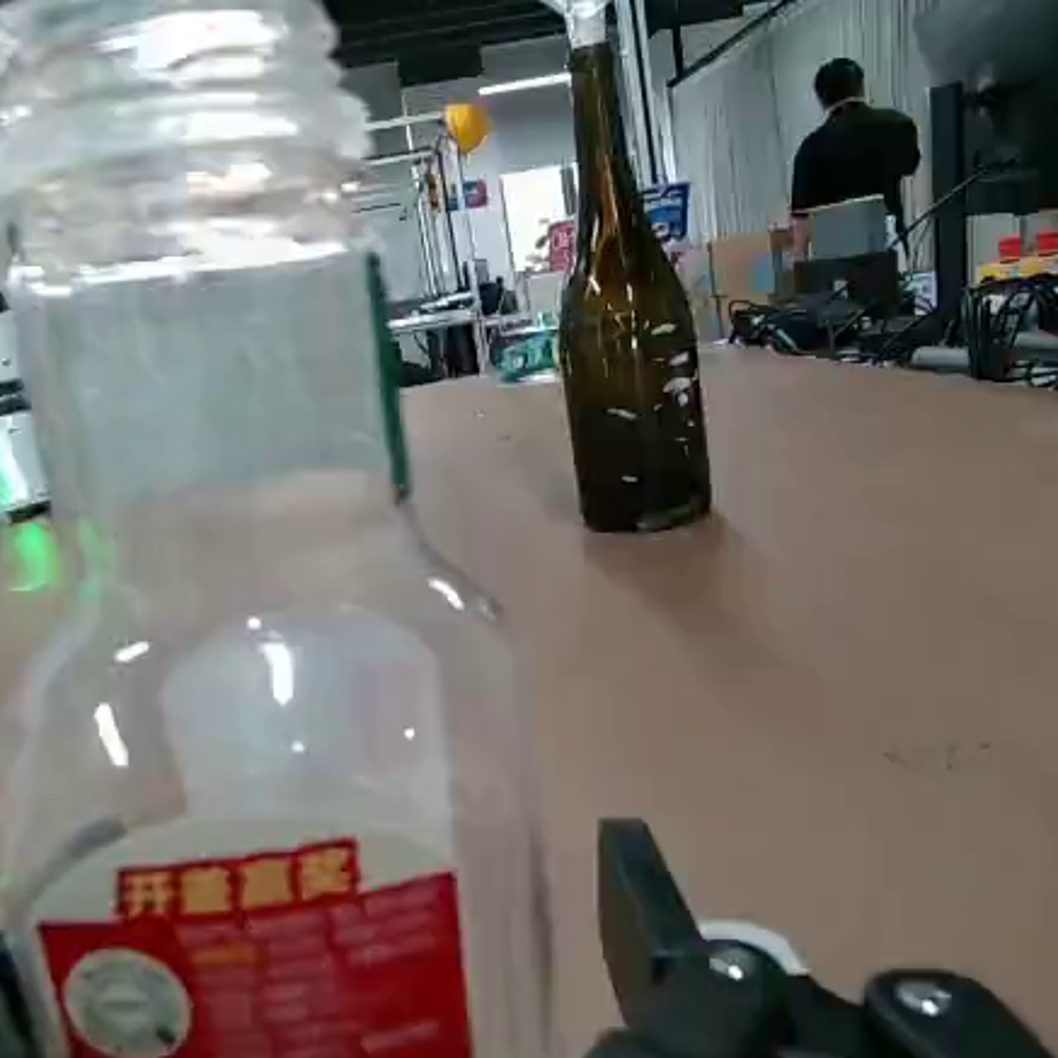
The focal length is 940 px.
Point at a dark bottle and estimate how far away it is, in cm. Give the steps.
Pixel: (625, 328)
Edges: (598, 42), (646, 529)
Apparent span = sqrt((646 - 598)**2 + (529 - 42)**2) = 489 px
Physical span ~ 29.4 cm
Depth = focal length * physical span / apparent span = 940 * 29.4 / 489 = 56.5 cm
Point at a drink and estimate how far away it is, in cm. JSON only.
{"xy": [269, 855], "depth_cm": 9.7}
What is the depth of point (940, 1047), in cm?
9.5
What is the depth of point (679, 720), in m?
0.348
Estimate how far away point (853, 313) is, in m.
1.351
